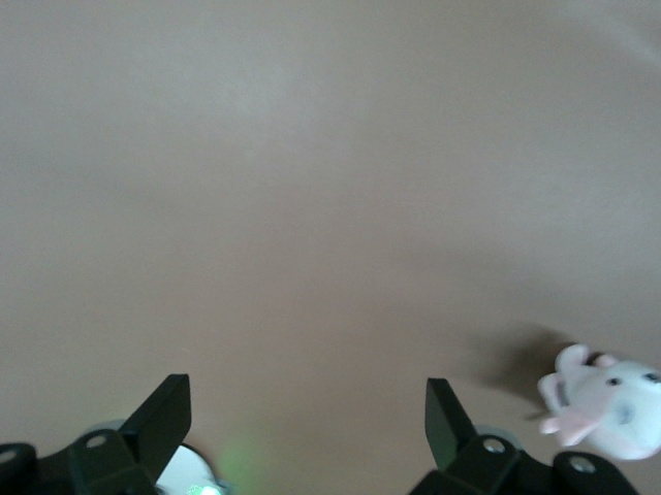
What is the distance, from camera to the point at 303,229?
0.60 metres

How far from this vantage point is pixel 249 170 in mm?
593

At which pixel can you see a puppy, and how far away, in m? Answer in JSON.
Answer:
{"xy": [605, 404], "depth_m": 0.504}

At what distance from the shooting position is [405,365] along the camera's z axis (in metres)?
0.63

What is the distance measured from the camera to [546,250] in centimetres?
57.3

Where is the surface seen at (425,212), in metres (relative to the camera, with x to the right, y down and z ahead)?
(0.132, -0.057, 0.580)

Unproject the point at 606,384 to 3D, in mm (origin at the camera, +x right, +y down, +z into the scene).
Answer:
(358, 173, 519)

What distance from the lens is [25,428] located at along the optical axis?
723 mm

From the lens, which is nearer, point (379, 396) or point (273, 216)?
point (273, 216)

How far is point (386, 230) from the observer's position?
1.937ft

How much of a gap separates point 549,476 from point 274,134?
1.800 feet

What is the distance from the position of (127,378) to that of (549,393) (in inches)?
26.84

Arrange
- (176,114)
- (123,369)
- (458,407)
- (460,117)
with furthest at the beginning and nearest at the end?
(123,369)
(176,114)
(460,117)
(458,407)

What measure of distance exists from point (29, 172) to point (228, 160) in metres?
0.33

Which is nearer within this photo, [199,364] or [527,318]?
[527,318]

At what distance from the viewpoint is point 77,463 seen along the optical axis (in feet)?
0.32

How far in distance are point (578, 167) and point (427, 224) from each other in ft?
0.72

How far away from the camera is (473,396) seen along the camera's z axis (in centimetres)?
62.6
